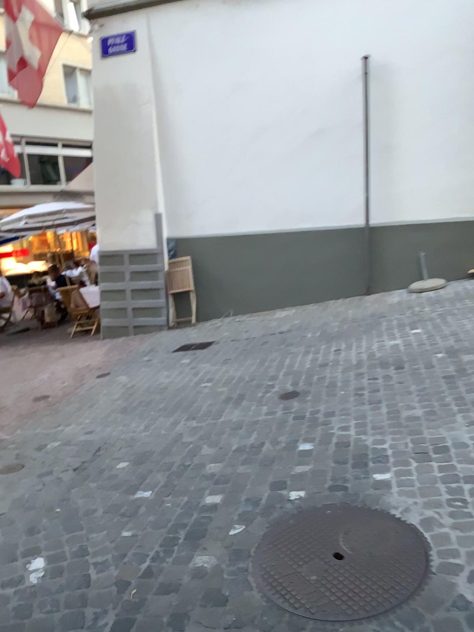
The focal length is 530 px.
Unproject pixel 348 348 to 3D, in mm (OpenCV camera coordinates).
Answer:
(1025, 357, 4816)

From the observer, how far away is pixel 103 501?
2.84 meters

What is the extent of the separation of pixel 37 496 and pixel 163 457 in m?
0.76

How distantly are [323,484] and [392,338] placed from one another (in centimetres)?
244

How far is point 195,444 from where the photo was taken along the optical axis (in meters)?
3.44

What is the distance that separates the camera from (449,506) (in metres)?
2.30

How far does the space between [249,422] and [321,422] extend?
0.52 meters

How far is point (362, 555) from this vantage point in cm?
209

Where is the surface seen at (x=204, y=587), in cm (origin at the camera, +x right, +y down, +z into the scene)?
(-12, 109, 206)

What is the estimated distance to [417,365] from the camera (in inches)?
158

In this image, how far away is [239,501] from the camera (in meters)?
2.64

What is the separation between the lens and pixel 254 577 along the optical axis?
2.06 metres

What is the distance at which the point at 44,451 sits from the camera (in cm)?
375

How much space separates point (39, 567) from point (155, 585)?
56cm

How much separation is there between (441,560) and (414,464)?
2.33ft

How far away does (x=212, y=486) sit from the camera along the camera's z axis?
9.30ft

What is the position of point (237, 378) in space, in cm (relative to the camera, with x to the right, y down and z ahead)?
(1, 61, 467)
